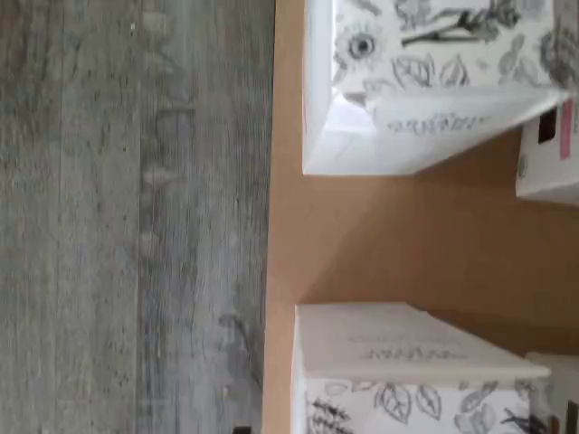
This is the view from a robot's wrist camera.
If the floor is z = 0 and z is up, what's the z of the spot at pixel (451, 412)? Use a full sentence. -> Relative to the floor, the height of the spot at pixel (451, 412) is 10.3 inches.
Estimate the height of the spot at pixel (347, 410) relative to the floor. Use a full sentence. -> Relative to the floor, the height of the spot at pixel (347, 410) is 10.2 inches.
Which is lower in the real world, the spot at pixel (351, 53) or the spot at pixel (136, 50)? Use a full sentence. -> Of the spot at pixel (351, 53) and the spot at pixel (136, 50), the spot at pixel (136, 50) is lower.
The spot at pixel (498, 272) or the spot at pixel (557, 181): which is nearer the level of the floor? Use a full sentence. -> Of the spot at pixel (498, 272) and the spot at pixel (557, 181), the spot at pixel (498, 272) is lower.
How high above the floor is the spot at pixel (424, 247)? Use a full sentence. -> Relative to the floor, the height of the spot at pixel (424, 247) is 3.1 inches.
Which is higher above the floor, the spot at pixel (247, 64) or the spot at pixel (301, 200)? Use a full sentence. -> The one that's higher is the spot at pixel (301, 200).
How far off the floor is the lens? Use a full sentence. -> The camera is 15.5 inches above the floor.
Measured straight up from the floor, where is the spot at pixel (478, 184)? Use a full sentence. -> The spot at pixel (478, 184) is 3.2 inches above the floor.
